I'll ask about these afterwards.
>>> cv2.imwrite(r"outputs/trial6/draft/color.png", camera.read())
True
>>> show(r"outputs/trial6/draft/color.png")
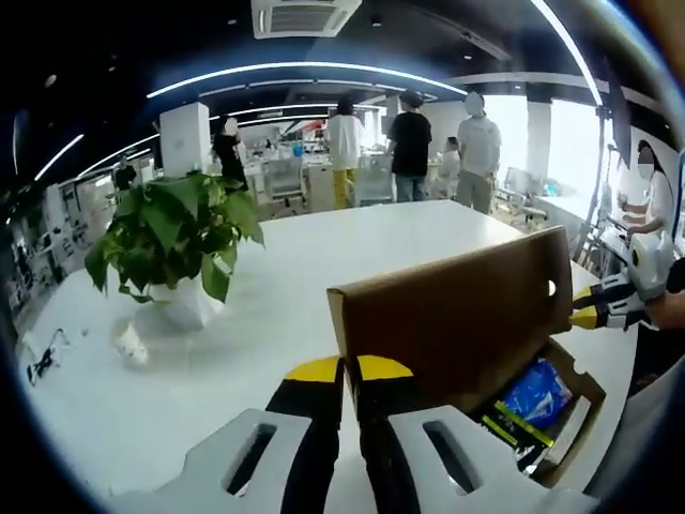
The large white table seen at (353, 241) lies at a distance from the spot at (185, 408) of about 24.5 inches.
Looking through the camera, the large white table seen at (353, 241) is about 27.8 inches away.
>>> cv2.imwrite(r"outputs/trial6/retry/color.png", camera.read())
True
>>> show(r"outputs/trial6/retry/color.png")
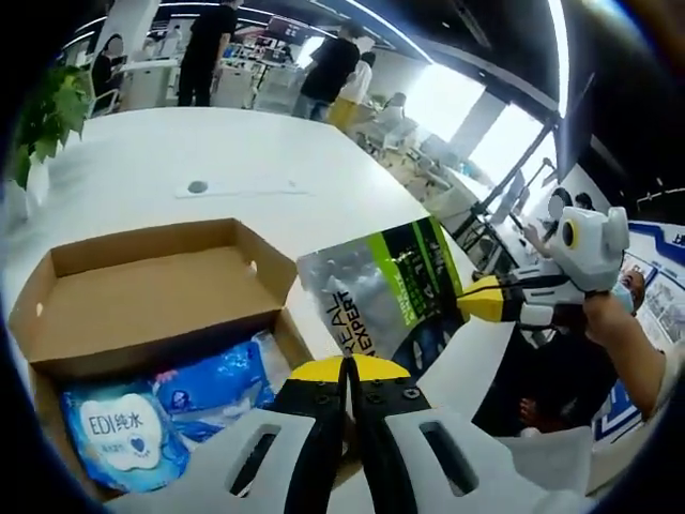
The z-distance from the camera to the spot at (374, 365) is 3.7 inches.
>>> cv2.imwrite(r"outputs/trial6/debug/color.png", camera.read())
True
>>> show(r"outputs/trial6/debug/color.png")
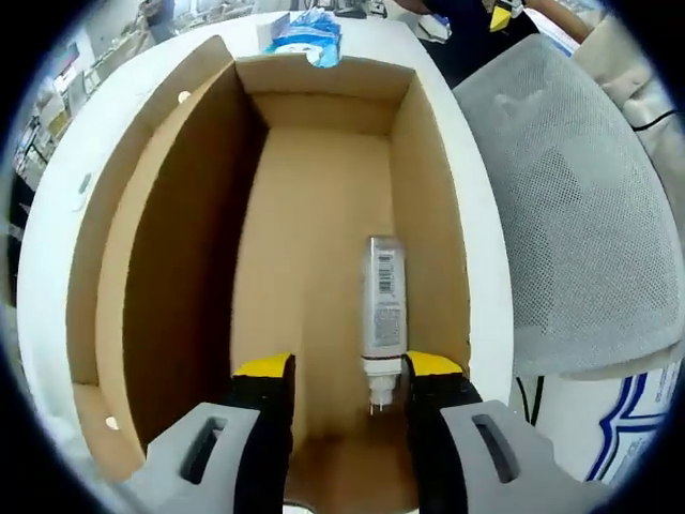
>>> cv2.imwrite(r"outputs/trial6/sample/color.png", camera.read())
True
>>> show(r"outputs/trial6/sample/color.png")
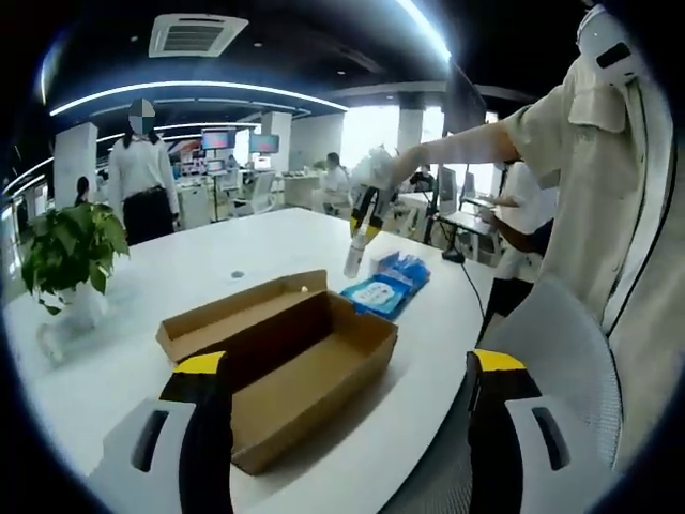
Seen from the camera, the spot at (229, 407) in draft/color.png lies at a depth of 9.2 inches.
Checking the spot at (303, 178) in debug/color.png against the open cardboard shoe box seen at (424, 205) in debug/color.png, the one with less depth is the open cardboard shoe box seen at (424, 205) in debug/color.png.
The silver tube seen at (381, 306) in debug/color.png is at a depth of 5.4 inches.
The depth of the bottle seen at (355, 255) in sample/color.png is 20.0 inches.
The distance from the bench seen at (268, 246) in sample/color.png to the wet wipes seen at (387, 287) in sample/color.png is 18.7 inches.
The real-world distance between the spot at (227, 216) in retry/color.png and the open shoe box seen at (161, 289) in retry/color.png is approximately 7.7 inches.
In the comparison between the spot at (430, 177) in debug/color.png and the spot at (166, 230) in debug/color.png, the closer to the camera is the spot at (166, 230) in debug/color.png.
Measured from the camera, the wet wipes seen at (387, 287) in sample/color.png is 21.4 inches away.
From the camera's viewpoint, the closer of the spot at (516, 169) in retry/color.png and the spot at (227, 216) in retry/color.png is the spot at (227, 216) in retry/color.png.
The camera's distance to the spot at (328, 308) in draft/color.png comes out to 17.2 inches.
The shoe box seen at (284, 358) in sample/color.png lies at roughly 13.6 inches from the camera.
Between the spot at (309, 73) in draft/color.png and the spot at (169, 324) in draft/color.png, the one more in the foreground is the spot at (169, 324) in draft/color.png.
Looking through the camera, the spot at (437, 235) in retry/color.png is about 8.3 inches away.
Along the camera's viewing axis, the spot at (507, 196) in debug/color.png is 9.4 inches out.
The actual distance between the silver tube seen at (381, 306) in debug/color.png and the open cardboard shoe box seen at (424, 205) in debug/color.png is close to 2.7 inches.
